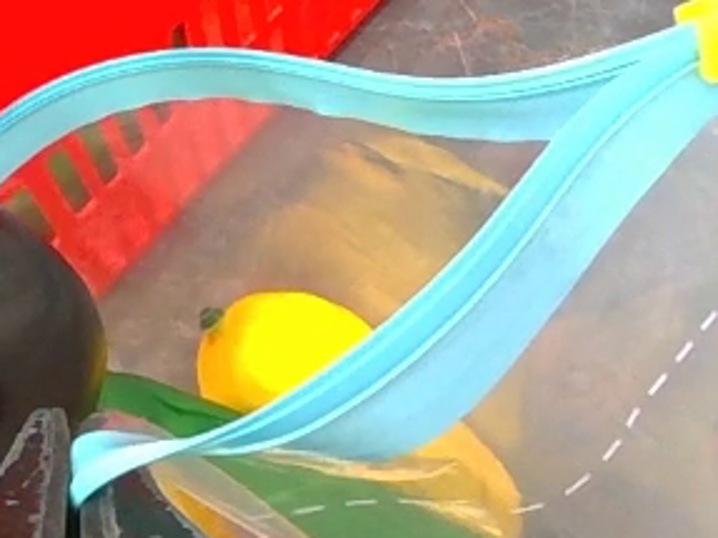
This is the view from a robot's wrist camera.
The spot at pixel column 116, row 41 appears at a camera distance of 33 cm.
The spot at pixel column 679, row 53 appears at a camera distance of 15 cm.
The spot at pixel column 33, row 21 appears at a camera distance of 30 cm.
The spot at pixel column 454, row 8 appears at a camera distance of 49 cm.
The spot at pixel column 163, row 526 appears at a camera distance of 10 cm.
